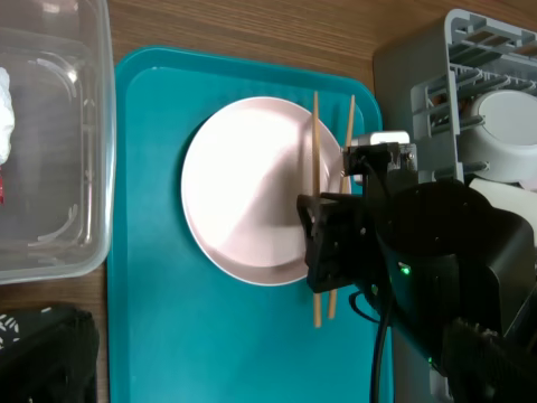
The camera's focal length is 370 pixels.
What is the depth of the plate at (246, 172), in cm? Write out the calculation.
Real span ≈ 17.6 cm
Edges: (246, 99), (246, 281)
Apparent span = 281 − 99 = 182 px
Distance = focal length × real span ÷ apparent span = 370 × 17.6 ÷ 182 = 35.8 cm
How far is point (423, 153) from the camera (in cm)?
40.4
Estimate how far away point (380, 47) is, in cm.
47.1
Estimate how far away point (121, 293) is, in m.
0.31
